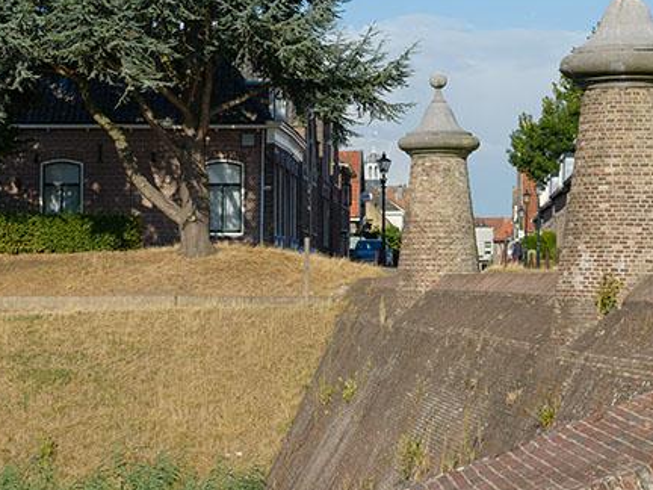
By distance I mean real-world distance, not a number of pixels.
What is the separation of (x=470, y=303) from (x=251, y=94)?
734 inches

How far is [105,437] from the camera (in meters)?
27.8

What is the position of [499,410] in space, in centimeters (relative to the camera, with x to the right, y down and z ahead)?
(183, 176, 1533)

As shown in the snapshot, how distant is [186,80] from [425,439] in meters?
22.0

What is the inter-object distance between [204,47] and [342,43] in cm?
352

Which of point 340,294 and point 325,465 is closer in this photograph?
point 325,465

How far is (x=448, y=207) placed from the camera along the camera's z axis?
25.2 meters

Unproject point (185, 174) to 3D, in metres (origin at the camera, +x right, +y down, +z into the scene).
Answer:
(-3.68, -1.85, 38.39)

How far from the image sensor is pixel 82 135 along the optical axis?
43.8 m

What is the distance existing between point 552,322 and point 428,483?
5.75 metres

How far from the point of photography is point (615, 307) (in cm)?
1410

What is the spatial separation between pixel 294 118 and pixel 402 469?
2766cm

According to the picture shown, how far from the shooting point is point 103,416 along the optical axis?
28500mm

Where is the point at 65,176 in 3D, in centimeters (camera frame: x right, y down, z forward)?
(-773, -206, 4404)

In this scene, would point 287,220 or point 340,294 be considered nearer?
point 340,294

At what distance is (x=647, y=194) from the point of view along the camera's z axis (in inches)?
557

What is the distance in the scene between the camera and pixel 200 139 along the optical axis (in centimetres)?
3831

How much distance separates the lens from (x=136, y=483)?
21097mm

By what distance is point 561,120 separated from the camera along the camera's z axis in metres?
58.1

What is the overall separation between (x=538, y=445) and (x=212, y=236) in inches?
1350

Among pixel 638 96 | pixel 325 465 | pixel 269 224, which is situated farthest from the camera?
pixel 269 224

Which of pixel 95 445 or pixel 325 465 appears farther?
pixel 95 445

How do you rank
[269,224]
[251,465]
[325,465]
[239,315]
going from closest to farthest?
[325,465]
[251,465]
[239,315]
[269,224]
